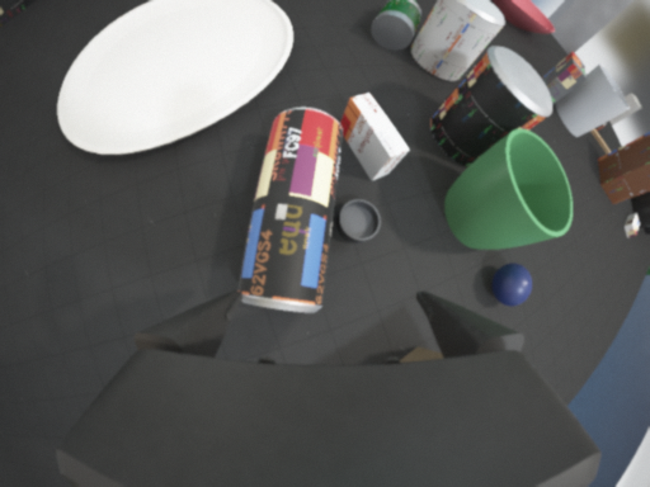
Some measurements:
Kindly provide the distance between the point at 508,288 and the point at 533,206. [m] 0.079 m
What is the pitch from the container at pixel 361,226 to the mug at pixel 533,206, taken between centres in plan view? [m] 0.122 m
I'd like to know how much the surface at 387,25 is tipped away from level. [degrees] 90 degrees
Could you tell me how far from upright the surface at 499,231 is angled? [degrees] 2 degrees
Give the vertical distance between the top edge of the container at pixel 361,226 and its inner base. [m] 0.010 m
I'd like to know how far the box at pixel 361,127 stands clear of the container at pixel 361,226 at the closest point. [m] 0.026 m
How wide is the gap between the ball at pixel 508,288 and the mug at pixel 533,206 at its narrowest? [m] 0.017 m
